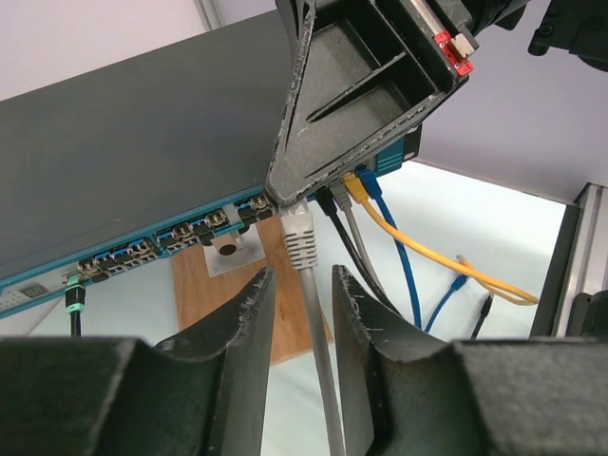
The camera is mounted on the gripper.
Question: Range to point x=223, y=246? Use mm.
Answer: 569 millimetres

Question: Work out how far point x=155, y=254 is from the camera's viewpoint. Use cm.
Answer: 31.5 centimetres

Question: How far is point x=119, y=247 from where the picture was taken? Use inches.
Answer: 12.0 inches

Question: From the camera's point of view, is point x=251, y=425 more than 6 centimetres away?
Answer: Yes

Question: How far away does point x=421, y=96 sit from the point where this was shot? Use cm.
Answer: 15.9 centimetres

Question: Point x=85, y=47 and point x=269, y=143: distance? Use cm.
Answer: 43.1 centimetres

